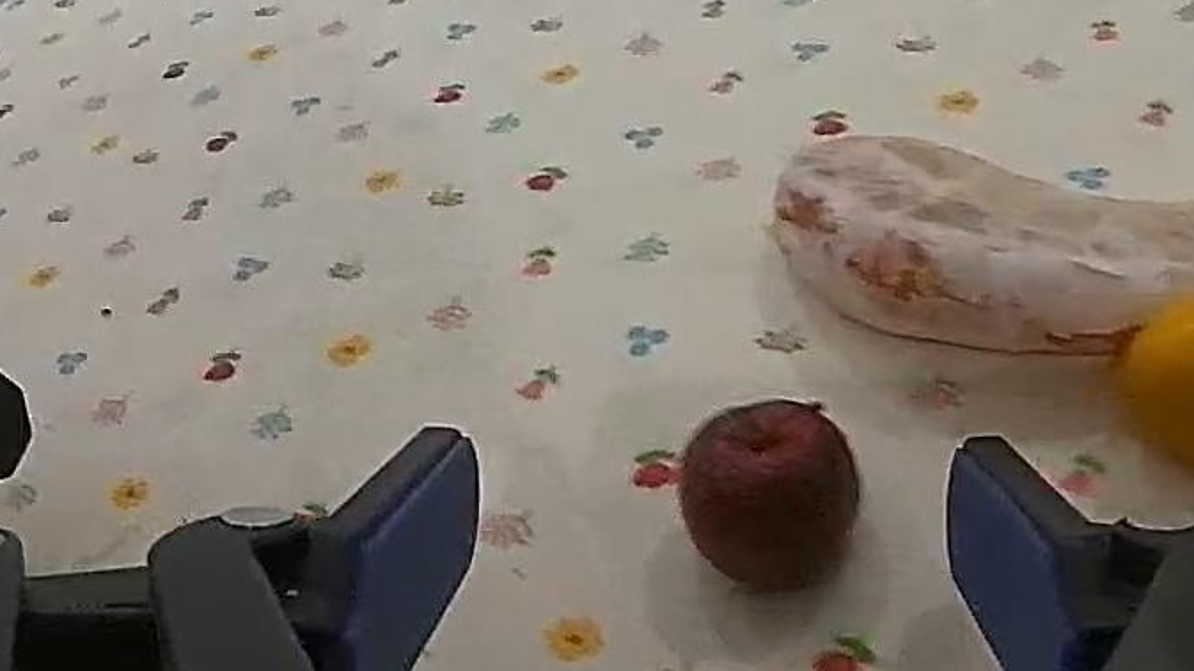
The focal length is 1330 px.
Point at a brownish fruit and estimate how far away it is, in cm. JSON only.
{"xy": [763, 471], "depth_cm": 17.1}
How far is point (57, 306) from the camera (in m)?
0.260
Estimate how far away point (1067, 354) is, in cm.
19.3
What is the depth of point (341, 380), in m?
0.228
